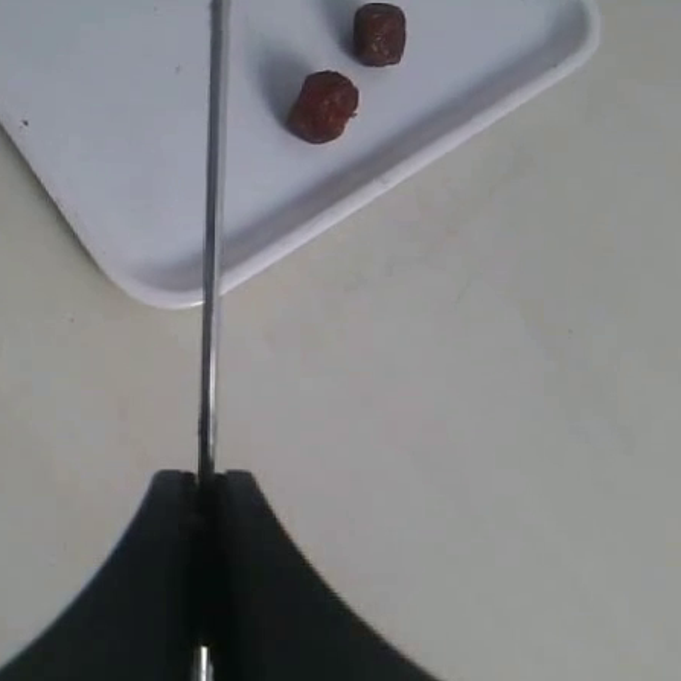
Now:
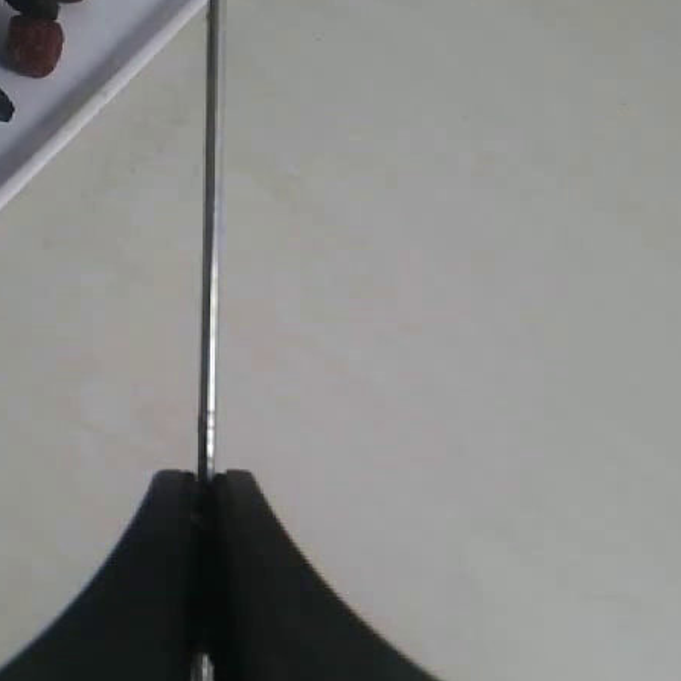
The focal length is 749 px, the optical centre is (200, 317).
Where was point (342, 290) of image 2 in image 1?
[599, 490]
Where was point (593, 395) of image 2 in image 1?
out of view
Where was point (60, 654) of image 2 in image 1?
on the gripper
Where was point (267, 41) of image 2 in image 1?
[579, 164]
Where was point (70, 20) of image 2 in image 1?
[366, 88]
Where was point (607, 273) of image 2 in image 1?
out of view
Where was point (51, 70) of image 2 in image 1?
[333, 138]
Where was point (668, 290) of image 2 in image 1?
out of view
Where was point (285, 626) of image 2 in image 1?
on the gripper
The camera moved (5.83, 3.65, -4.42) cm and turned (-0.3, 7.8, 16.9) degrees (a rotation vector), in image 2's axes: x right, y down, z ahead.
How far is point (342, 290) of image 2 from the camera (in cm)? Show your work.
Same point in image 1: (599, 490)
Lens distortion: small
With the camera's turn undone = (599, 490) rotated by (0.3, -7.8, -16.9) degrees = (507, 374)
Shift in x = 507 - 342 = 165 px
Pixels from centre = 507 - 200 = 307 px
Depth = (focal length * move right - pixels from centre * move ahead) / shift = (749 * 5.83 - 307 * (-4.42)) / 165 = (4366.67 - (-1356.94)) / 165 = 5723.61 / 165 = 34.7 cm
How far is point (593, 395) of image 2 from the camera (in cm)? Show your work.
Same point in image 1: out of view, so can't triangulate
Depth ~ 36.6 cm
